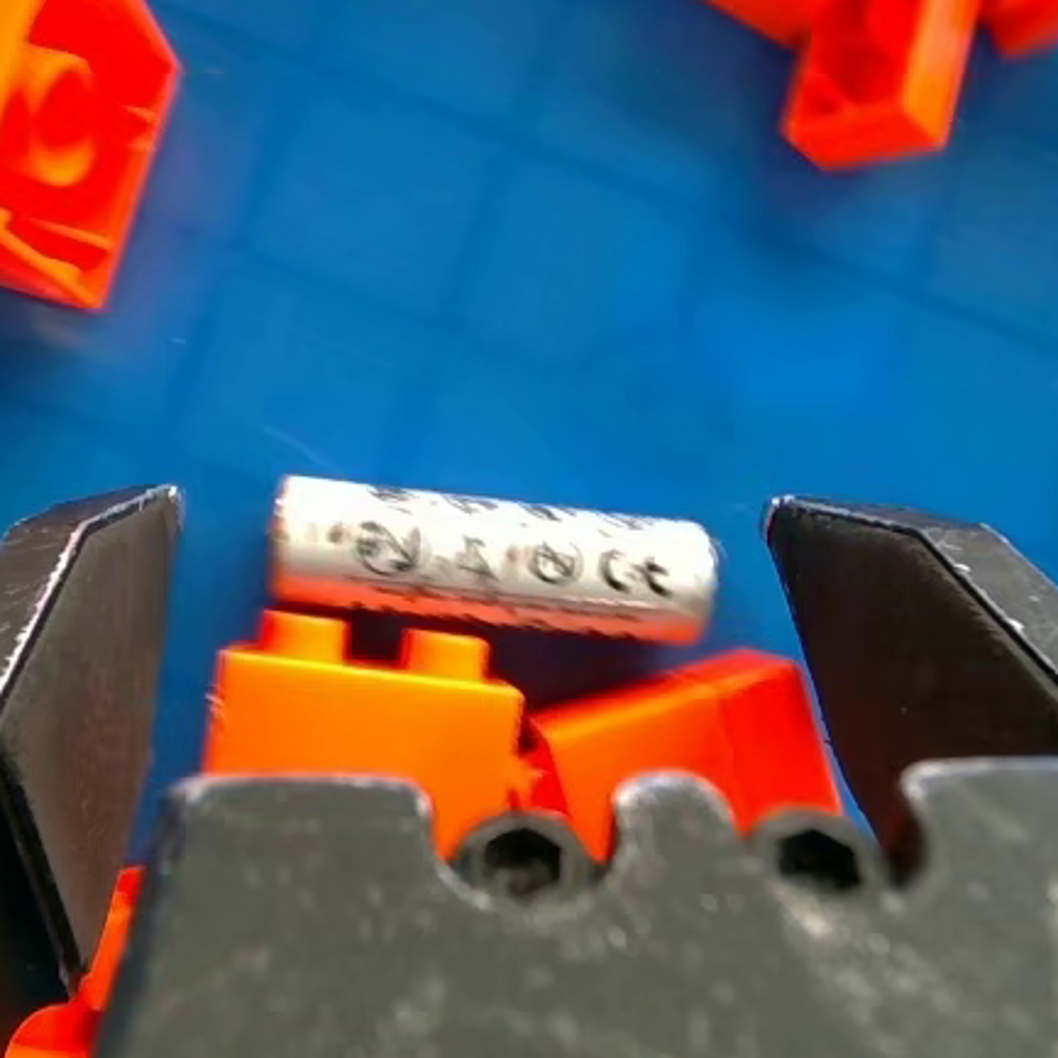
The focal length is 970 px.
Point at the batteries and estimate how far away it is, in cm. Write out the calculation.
Position in the image: (494, 560)
Endpoints: (273, 537), (717, 584)
Span in pixels = √((717 - 273)² + (584 - 537)²) = 446 px
Physical span ≈ 4.9 cm
Distance = focal length × physical span / span in pixels = 970 × 4.9 / 446 = 10.7 cm
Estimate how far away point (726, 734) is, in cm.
10.4
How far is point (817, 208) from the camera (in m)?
0.125
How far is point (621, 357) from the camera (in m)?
0.122
